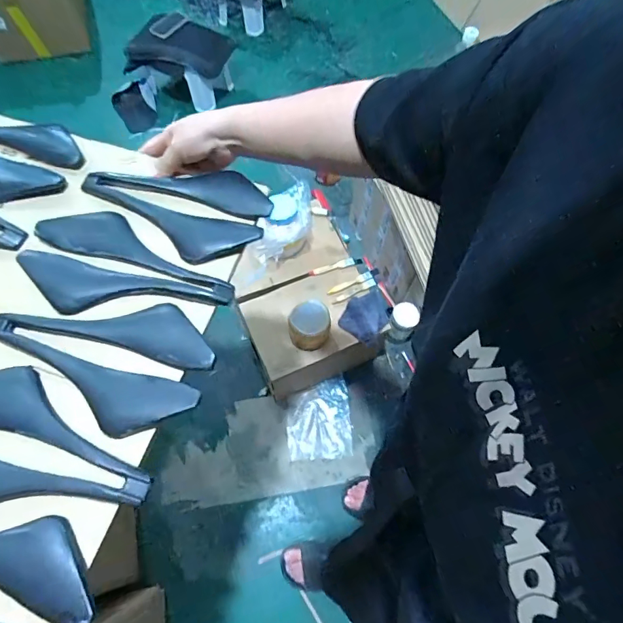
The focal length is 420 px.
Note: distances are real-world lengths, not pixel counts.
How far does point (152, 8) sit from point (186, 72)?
96.1 cm

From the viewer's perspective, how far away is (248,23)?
2.045m

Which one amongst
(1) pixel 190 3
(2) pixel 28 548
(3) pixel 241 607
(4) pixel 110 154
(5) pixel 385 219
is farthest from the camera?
(1) pixel 190 3

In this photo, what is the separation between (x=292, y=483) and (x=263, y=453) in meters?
0.122

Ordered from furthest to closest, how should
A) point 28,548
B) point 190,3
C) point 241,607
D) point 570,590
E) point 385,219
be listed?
point 190,3 → point 385,219 → point 241,607 → point 28,548 → point 570,590

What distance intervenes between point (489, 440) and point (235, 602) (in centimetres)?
108.5

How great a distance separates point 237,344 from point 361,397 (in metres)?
0.428

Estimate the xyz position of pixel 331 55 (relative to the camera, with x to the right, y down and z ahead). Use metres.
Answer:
(0.102, -1.307, 2.123)

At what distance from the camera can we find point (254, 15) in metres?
2.043

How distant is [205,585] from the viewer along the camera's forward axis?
41.13 inches

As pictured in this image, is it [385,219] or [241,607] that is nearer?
[241,607]

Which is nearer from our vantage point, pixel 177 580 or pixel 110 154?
pixel 110 154

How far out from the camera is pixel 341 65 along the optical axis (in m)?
2.125

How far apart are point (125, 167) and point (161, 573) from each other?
0.985 m

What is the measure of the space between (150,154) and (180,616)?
3.461 ft

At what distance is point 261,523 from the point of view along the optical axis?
112.0 centimetres

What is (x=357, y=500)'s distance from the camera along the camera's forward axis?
1.112m

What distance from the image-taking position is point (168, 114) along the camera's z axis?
1850 mm

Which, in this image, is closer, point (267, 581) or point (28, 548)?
point (28, 548)

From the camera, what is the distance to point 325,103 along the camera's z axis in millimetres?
415

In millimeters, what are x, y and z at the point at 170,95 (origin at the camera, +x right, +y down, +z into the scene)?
(-633, -970, 1868)

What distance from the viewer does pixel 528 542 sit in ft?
0.617

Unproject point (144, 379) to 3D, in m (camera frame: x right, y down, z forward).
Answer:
(-0.160, 0.066, 0.401)
